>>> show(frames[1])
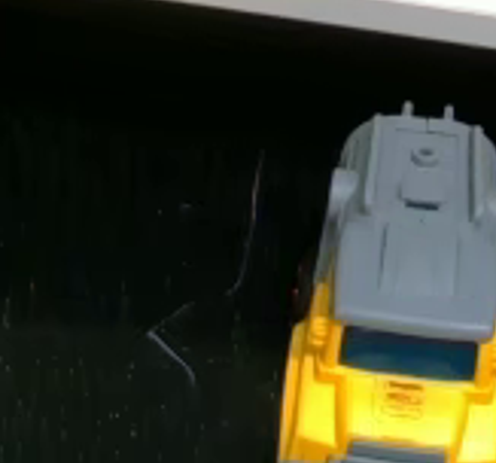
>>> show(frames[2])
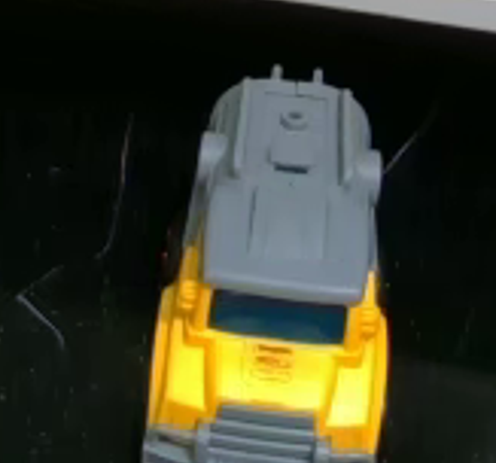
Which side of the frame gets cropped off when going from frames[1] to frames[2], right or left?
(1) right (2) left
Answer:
2
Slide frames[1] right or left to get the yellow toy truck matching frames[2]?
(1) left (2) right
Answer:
1
